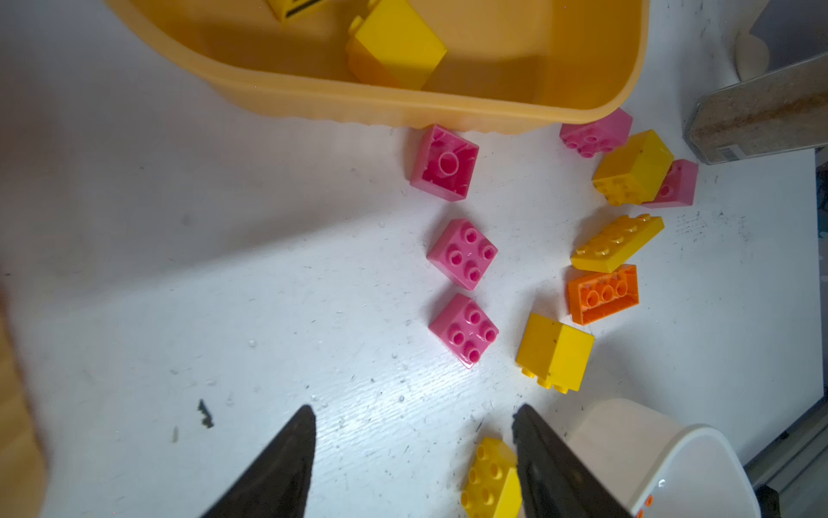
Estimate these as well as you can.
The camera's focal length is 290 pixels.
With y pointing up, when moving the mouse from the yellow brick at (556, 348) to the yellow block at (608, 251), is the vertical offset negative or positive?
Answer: positive
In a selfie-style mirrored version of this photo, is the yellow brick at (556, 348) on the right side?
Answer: no
